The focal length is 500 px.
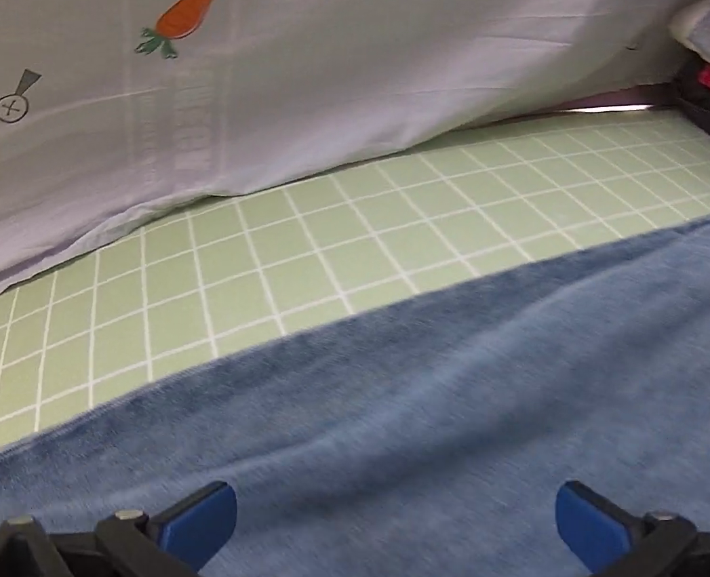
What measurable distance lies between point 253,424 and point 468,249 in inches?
6.67

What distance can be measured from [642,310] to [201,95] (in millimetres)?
329

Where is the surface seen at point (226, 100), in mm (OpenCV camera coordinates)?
(-98, -144, 356)

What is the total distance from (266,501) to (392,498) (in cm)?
4.9

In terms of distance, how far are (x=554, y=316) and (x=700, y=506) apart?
0.12 m

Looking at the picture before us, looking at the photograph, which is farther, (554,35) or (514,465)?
(554,35)

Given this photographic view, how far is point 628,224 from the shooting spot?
0.32m

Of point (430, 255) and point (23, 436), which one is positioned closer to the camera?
point (23, 436)

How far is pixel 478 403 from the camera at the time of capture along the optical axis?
210 mm

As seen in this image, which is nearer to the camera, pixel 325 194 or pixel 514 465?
pixel 514 465

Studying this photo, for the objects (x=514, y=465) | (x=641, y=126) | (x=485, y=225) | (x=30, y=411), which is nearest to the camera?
(x=514, y=465)

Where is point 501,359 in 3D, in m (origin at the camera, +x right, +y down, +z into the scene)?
(0.069, 0.032, 0.228)

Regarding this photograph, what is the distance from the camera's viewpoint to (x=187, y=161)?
0.38 metres

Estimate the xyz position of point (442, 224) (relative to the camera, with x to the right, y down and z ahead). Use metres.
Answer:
(0.057, -0.043, 0.329)

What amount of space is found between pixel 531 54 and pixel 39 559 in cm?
44.3

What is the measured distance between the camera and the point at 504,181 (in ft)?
1.21

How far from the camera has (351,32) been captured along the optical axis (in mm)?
345

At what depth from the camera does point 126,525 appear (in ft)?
0.26

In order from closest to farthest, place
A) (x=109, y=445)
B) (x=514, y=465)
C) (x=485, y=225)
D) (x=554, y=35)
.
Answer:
(x=514, y=465) < (x=109, y=445) < (x=485, y=225) < (x=554, y=35)

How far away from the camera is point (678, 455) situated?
0.586 ft

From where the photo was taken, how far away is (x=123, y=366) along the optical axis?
0.853 ft

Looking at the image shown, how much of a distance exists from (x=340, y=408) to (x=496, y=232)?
16.8 cm

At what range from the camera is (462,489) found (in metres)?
0.18
